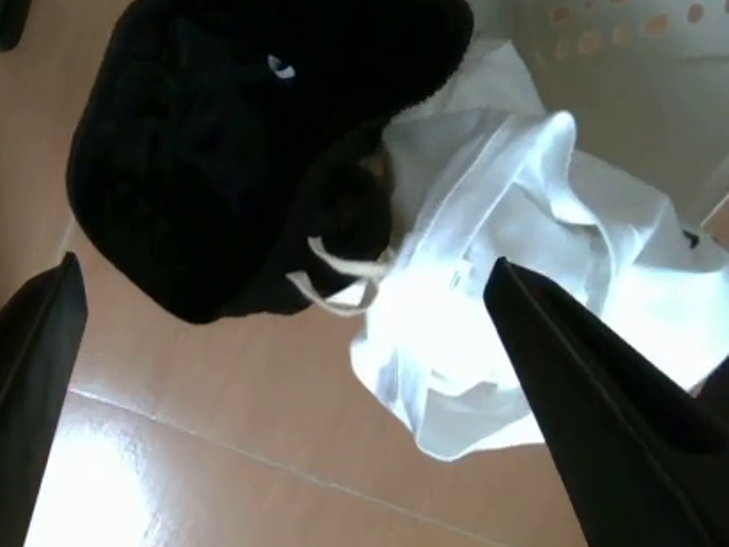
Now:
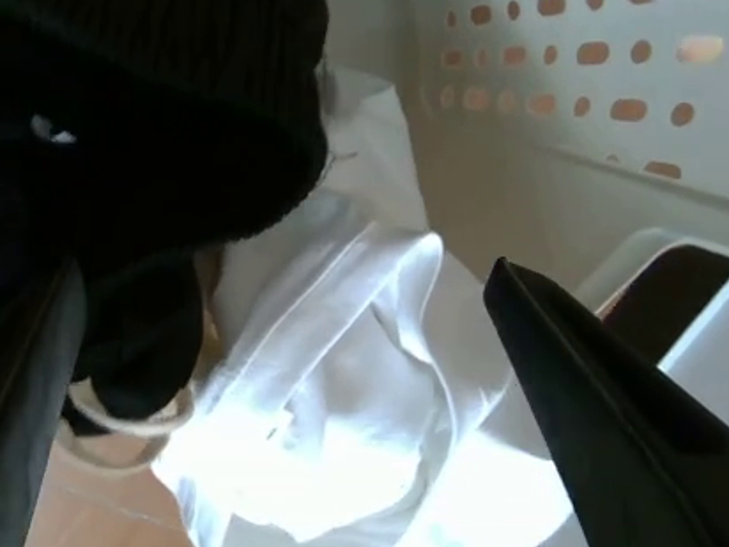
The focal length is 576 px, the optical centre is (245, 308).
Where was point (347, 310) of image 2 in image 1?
[502, 179]
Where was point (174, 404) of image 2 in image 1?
[382, 258]
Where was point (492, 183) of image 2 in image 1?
[619, 104]
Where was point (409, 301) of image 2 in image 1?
[554, 167]
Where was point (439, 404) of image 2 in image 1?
[597, 253]
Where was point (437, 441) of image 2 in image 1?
[599, 283]
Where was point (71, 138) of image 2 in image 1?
[293, 72]
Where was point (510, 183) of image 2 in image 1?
[637, 99]
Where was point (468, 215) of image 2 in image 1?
[600, 137]
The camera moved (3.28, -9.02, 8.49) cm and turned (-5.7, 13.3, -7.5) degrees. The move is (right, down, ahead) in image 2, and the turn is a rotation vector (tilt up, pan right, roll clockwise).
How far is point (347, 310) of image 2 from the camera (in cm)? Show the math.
In image 1: (502, 179)
Lens distortion: small
With the camera's turn undone = (502, 179) rotated by (5.7, -13.3, 7.5) degrees = (376, 154)
Disparity in y = 154 - 310 = -156 px
Pixels from centre = 154 - 308 = -154 px
Depth = (focal length * move down - pixels from centre * move ahead) / disparity = (576 * (-9.02) - (-154) * 8.49) / (-156) = (-5195.52 - (-1307.46)) / (-156) = -3888.06 / (-156) = 24.9 cm
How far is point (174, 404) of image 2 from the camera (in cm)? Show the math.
In image 1: (382, 258)
Lens distortion: small
With the camera's turn undone = (382, 258) rotated by (5.7, -13.3, 7.5) degrees = (256, 211)
Disparity in y = 211 - 404 = -193 px
Pixels from centre = 211 - 308 = -97 px
Depth = (focal length * move down - pixels from centre * move ahead) / disparity = (576 * (-9.02) - (-97) * 8.49) / (-193) = (-5195.52 - (-823.53)) / (-193) = -4371.99 / (-193) = 22.7 cm
